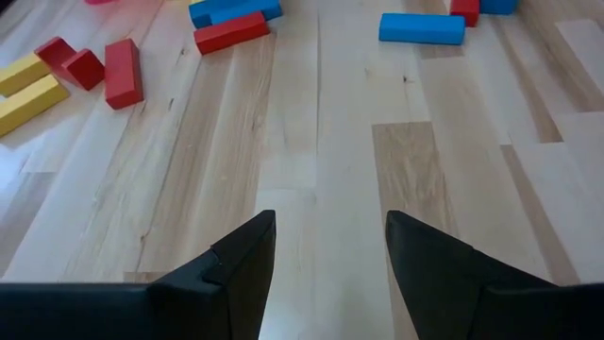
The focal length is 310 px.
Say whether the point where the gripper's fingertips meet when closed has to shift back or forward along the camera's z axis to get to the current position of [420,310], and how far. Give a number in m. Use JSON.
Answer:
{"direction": "back", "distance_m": 0.028}

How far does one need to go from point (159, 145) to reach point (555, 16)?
0.381 metres

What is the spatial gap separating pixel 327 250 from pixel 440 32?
0.221m

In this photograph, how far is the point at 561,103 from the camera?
0.762 feet

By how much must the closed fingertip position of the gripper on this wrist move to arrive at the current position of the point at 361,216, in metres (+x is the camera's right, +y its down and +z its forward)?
(0.028, 0.010, 0.094)

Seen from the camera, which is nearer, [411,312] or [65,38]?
[411,312]

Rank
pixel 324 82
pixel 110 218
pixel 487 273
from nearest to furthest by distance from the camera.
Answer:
1. pixel 487 273
2. pixel 110 218
3. pixel 324 82

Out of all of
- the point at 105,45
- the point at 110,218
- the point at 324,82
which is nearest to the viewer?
the point at 110,218

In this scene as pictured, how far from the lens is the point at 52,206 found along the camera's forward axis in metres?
0.238

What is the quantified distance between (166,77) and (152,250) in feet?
0.597

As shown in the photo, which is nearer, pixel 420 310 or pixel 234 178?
pixel 420 310

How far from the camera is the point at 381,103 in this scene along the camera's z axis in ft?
0.833

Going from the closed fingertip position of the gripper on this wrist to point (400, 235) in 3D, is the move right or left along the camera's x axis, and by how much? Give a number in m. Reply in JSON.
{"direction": "right", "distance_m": 0.019}

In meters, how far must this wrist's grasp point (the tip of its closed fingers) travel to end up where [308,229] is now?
0.096

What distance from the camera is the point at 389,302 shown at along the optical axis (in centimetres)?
17.4

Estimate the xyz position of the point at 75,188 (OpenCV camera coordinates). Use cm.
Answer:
(-18.6, 1.2, 24.5)

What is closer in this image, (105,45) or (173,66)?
(173,66)

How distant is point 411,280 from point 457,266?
23mm

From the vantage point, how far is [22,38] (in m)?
0.381

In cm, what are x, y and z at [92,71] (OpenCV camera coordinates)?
(-21.4, -10.3, 30.5)

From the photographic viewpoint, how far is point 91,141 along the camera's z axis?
0.272 metres

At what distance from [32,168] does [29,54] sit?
15.6 centimetres

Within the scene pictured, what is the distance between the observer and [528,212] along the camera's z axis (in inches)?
7.53

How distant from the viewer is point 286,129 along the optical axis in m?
0.251

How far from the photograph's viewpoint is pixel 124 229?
0.219 metres

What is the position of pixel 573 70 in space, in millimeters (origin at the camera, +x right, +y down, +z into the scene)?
(220, -84, 248)

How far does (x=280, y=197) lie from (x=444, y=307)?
15.6cm
